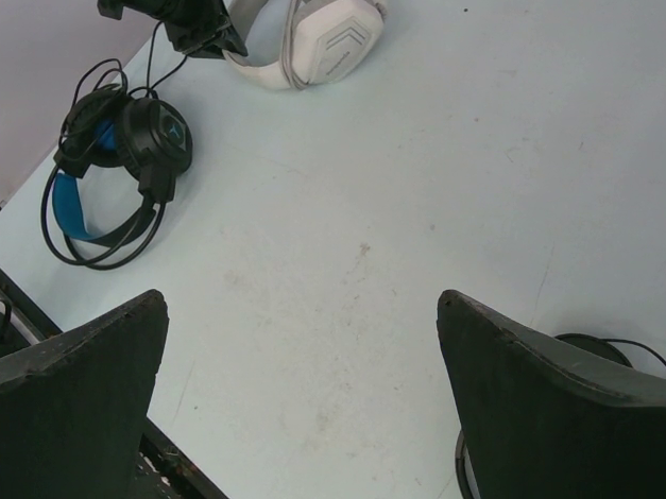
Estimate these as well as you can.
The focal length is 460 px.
Compared with the white headphones at 334,27, which side edge of the frame is the slim black headphones at 124,132 closer to, right or left?
left

To crop this photo so the white headphones at 334,27 is cut out but the slim black headphones at 124,132 stays in, which side should be trimmed: right or left?
right

If your eyes travel up the frame, which of the slim black headphones at 124,132 or the white headphones at 334,27 is the final one they meet?
the white headphones

